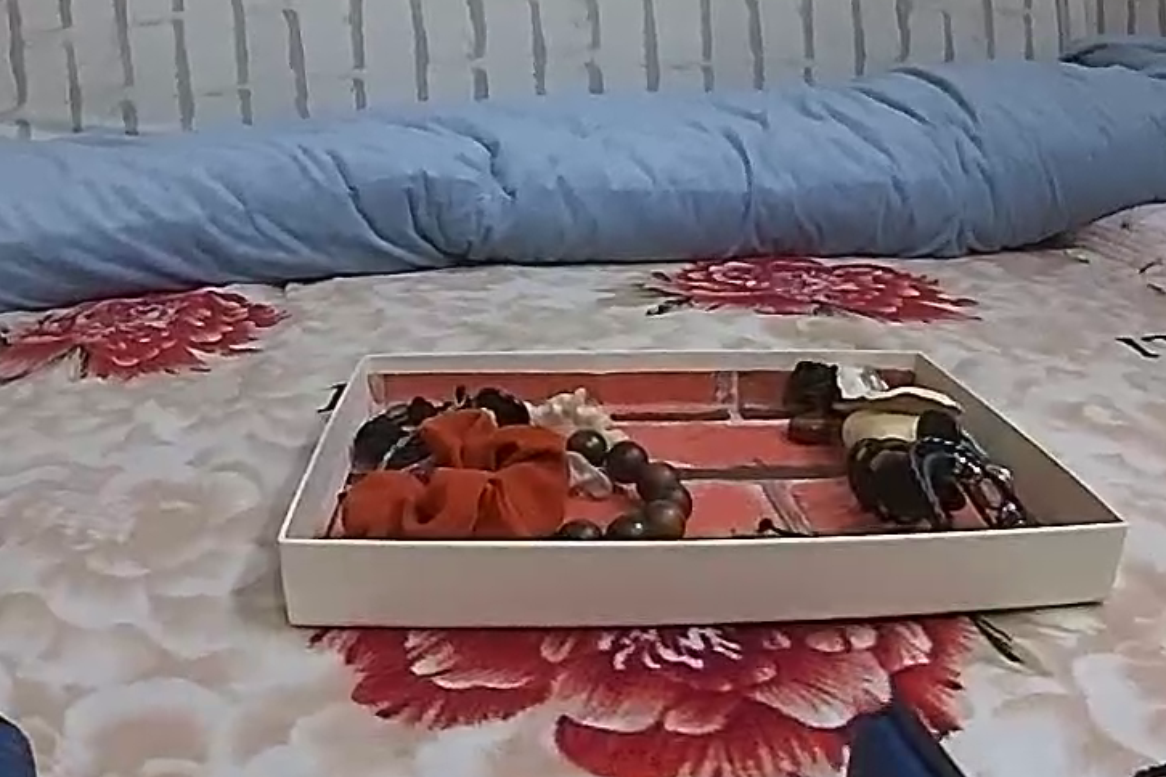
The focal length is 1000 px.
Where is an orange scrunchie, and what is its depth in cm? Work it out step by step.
Location: (493, 482)
Edge pixels: (363, 473), (566, 473)
Size in pixels = 566 - 363 = 203 px
Physical size ≈ 7.9 cm
Distance = focal length * physical size / size in pixels = 1000 * 7.9 / 203 = 38.9 cm
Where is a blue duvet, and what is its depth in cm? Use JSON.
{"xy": [993, 156], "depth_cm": 89.9}
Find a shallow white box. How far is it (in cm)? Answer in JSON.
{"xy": [1055, 561], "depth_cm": 32.5}
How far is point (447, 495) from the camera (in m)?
0.374
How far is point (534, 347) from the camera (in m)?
0.676
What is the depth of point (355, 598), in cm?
34.9
